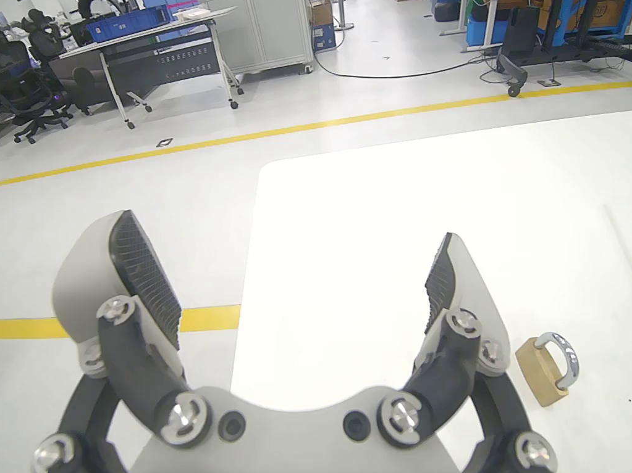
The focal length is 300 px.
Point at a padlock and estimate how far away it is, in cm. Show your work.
Position in the image: (545, 379)
Opposite edges: (536, 337), (565, 396)
Span in pixels = sqrt((565 - 536)^2 + (396 - 337)^2) = 66 px
Actual span: about 4.5 cm
Distance = focal length * actual span / span in pixels = 300 * 4.5 / 66 = 20.5 cm
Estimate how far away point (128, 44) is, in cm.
248.7
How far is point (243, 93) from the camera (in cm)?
278.4
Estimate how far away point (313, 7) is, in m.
3.152
